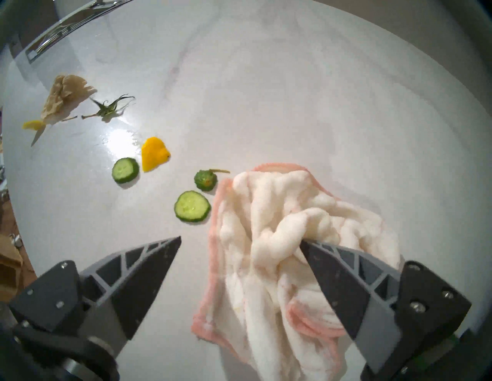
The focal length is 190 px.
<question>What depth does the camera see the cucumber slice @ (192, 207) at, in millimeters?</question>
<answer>Roughly 158mm</answer>
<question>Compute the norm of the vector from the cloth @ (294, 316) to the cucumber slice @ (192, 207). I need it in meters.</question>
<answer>Roughly 0.110m</answer>
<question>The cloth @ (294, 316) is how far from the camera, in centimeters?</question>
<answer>Roughly 10.0cm</answer>
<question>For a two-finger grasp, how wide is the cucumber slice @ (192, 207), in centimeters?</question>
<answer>Roughly 3.0cm</answer>
